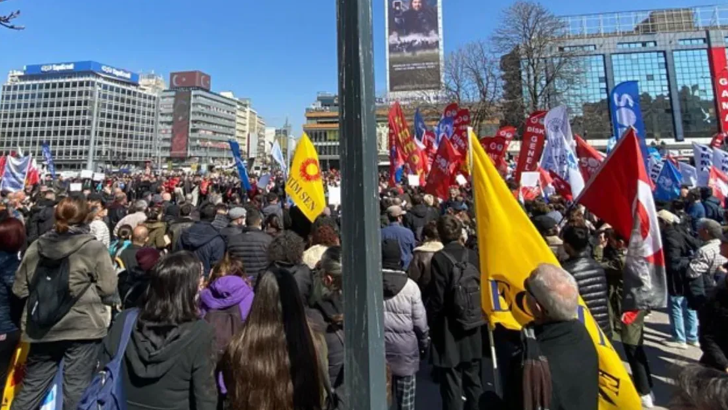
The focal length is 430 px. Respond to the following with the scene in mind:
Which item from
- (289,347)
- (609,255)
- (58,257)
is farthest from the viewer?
(609,255)

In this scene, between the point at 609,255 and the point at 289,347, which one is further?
the point at 609,255

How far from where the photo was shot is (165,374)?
225 cm

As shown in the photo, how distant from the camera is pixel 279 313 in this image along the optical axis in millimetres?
2254

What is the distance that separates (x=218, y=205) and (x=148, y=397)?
227 inches

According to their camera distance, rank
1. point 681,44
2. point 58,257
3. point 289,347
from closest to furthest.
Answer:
point 289,347
point 58,257
point 681,44

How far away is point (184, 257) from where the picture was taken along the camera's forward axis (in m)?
2.51

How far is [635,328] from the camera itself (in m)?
4.27

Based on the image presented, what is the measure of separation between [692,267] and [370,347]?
5315 mm

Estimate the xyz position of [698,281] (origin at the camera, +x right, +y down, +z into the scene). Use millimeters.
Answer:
(4146, 946, 5132)

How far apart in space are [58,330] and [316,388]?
94.1 inches

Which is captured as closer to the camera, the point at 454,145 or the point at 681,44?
the point at 454,145

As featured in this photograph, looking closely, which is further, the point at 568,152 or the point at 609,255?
the point at 568,152

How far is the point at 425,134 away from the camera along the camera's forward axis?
1711 cm

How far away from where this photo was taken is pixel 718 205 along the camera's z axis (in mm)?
8113

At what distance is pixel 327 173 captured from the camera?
108 feet

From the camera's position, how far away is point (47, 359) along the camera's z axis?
3.48 meters

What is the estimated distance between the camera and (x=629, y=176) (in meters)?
3.33

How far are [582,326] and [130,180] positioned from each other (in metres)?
29.9

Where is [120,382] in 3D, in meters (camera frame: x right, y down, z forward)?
(-1.23, 0.90, 2.22)

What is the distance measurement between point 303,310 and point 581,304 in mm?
1681

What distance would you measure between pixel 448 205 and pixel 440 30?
3069cm

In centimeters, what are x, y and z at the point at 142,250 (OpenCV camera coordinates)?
(-193, 40, 381)
